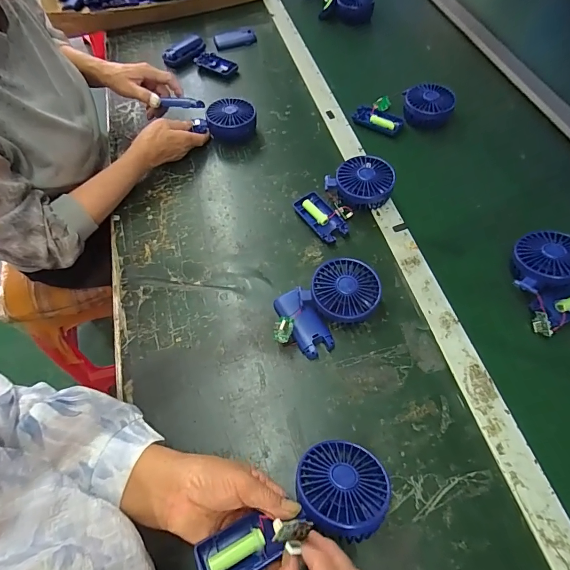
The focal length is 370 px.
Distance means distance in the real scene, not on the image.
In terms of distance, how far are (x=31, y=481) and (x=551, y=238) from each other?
0.612m

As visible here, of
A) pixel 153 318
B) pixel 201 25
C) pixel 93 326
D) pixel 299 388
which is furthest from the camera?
pixel 93 326

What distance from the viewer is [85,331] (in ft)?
4.048

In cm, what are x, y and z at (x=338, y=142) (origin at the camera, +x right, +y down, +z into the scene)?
(9.5, -25.3, 65.7)

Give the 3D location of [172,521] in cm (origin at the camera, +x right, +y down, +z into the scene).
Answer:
(-9.8, 20.7, 32.3)

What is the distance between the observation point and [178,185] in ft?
2.042

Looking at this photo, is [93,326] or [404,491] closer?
[404,491]

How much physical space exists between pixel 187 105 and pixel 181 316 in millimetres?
385

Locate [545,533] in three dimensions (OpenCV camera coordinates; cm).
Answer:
(25.4, 24.2, 36.0)

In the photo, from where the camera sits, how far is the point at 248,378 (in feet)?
1.498

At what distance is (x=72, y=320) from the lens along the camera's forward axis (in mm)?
798

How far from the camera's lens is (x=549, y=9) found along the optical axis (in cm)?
94.2

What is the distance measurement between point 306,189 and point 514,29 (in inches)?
36.06

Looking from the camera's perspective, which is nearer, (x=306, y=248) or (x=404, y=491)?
(x=404, y=491)

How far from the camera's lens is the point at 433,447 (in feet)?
1.338

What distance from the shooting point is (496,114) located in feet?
2.547

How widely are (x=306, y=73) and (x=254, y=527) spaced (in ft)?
2.513

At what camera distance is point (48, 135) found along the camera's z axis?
0.520 meters

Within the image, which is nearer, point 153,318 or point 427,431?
point 427,431

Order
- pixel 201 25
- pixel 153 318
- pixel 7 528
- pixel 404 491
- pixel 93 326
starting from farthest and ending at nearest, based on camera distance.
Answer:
1. pixel 93 326
2. pixel 201 25
3. pixel 153 318
4. pixel 404 491
5. pixel 7 528

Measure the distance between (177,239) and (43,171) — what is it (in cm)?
20.5

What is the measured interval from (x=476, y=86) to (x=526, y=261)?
519 mm

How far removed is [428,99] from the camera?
2.153ft
